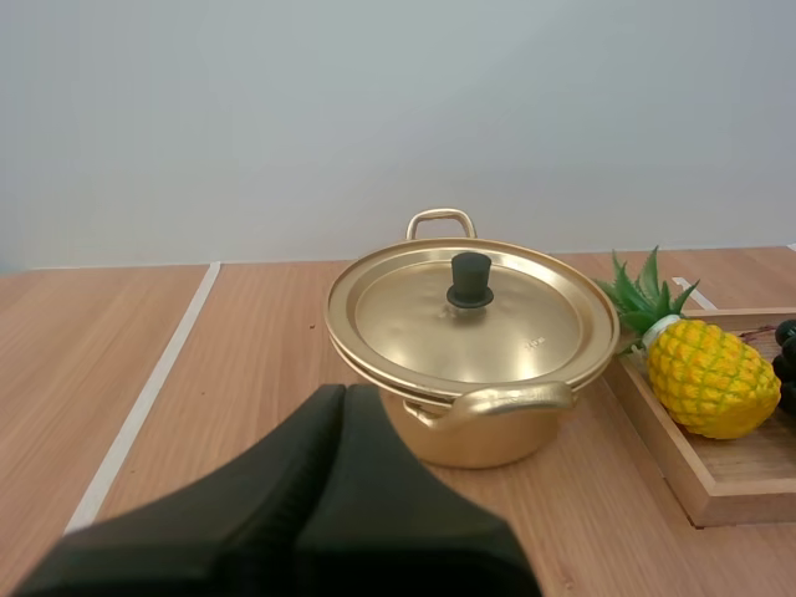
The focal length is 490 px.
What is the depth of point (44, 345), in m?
0.368
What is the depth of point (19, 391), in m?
0.325
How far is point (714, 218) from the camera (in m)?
0.497
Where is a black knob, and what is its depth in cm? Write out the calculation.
Pixel: (469, 277)
Opposite edges: (470, 251), (470, 311)
Apparent size = 311 - 251 = 60 px
Physical size ≈ 3.6 cm
Distance from the camera = focal length × physical size / apparent size = 490 × 3.6 / 60 = 29.4 cm
